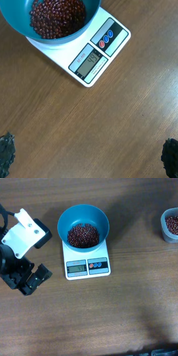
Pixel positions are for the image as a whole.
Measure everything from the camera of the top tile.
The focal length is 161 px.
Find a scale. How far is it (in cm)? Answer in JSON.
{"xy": [96, 57], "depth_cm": 33.3}
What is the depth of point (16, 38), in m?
0.353
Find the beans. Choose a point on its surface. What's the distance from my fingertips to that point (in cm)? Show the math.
Where the fingertips would meet: pixel (89, 146), depth ≈ 9.5 cm
Beans: pixel (56, 17), depth ≈ 31.0 cm
Ahead = object depth - fingertip depth = 31.0 - 9.5 = 21.5 cm
Right of the fingertips ≈ -6.6 cm
Down from the fingertips ≈ -17.3 cm
Distance = sqrt(ahead^2 + right^2 + down^2) = sqrt(21.5^2 + (-6.6)^2 + (-17.3)^2) = 28.4 cm
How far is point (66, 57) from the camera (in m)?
0.328
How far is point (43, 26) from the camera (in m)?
0.311
